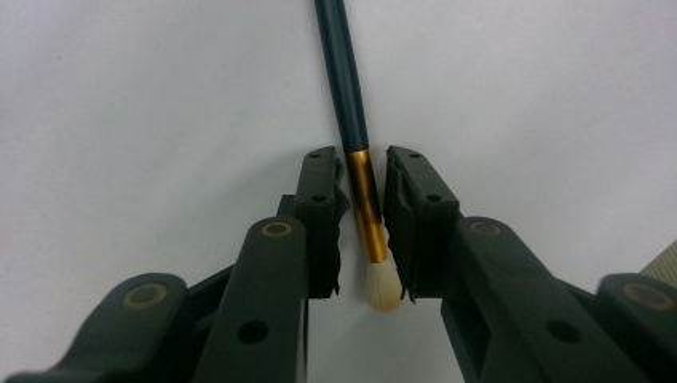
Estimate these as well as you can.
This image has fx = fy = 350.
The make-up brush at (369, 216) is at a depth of 10 cm.
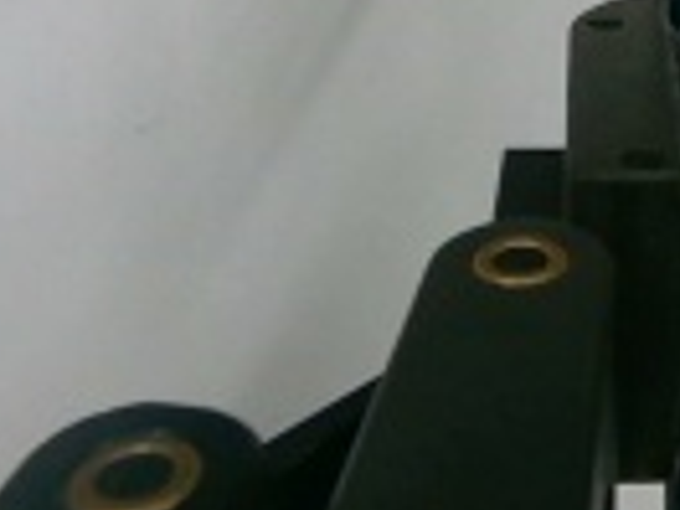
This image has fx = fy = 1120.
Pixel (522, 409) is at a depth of 6 cm.
